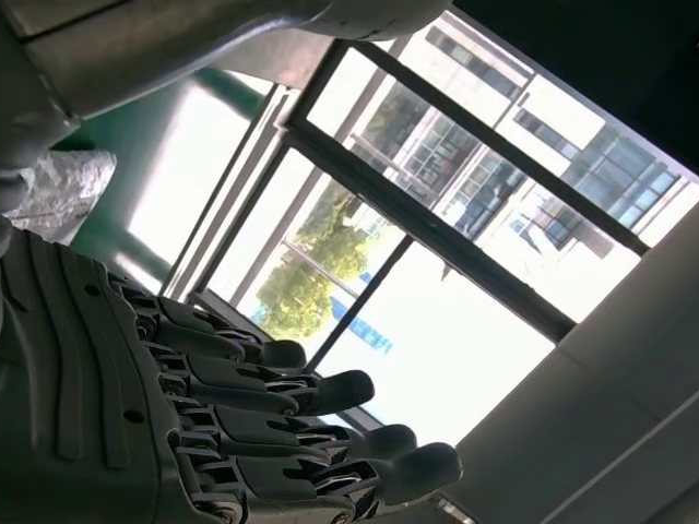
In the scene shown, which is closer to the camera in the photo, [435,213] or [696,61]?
[696,61]

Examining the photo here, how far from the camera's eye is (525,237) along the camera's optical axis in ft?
7.860

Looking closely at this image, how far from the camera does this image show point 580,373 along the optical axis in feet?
7.621

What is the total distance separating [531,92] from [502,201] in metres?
0.532

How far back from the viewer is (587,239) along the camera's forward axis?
2.330 meters

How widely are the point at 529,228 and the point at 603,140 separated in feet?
1.726

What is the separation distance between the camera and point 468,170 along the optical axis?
7.870 feet

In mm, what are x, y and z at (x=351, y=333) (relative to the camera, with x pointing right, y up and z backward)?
(9, -413, -2710)

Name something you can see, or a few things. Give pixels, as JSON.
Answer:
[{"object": "belt", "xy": [153, 131]}, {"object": "parcel", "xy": [60, 180]}]

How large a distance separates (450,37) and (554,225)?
1.051 meters

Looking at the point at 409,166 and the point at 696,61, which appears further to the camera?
the point at 409,166

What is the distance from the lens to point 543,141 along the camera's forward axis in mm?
2296

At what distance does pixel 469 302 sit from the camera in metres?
2.503

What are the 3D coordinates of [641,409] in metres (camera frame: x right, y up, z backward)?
(1.414, -0.718, -2.267)

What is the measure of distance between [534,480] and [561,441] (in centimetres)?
27.7

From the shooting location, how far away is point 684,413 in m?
2.199

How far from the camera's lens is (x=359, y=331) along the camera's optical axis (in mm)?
2690
